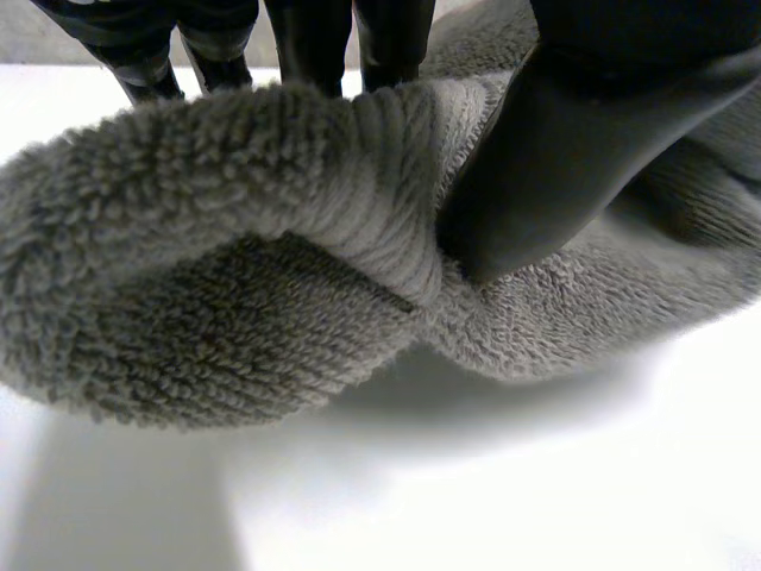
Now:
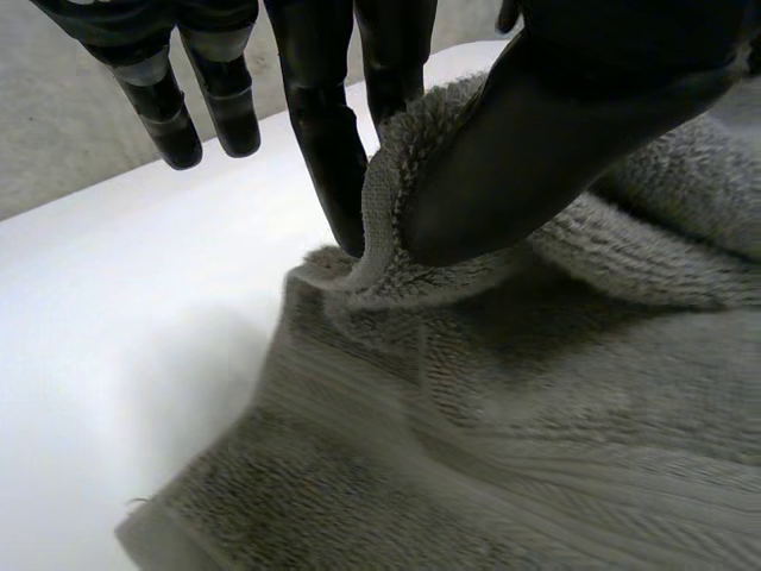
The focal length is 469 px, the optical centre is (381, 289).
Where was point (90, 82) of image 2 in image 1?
out of view
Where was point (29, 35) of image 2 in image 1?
out of view
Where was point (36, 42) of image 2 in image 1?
out of view
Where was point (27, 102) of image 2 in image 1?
out of view
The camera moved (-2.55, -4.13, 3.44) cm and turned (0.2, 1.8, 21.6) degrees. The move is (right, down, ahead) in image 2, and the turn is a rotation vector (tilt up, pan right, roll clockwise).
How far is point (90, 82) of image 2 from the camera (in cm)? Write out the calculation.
Same point in image 1: out of view, so can't triangulate
Estimated depth ≈ 53.8 cm
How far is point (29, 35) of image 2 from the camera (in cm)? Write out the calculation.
Same point in image 1: out of view, so can't triangulate
Estimated depth ≈ 49.0 cm
